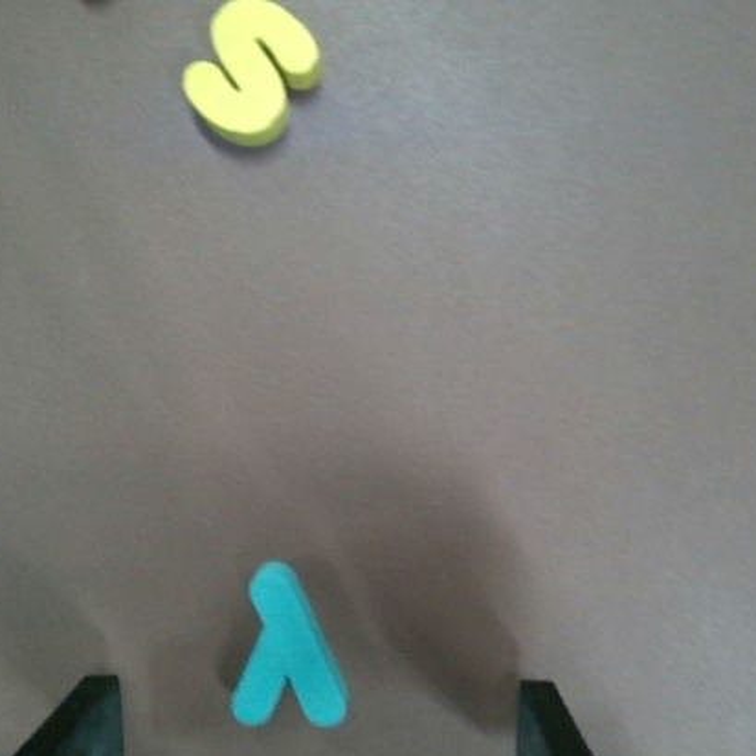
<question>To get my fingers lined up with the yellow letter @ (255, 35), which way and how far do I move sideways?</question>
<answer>left 1.1 centimeters</answer>
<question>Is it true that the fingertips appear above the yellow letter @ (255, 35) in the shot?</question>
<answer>no</answer>
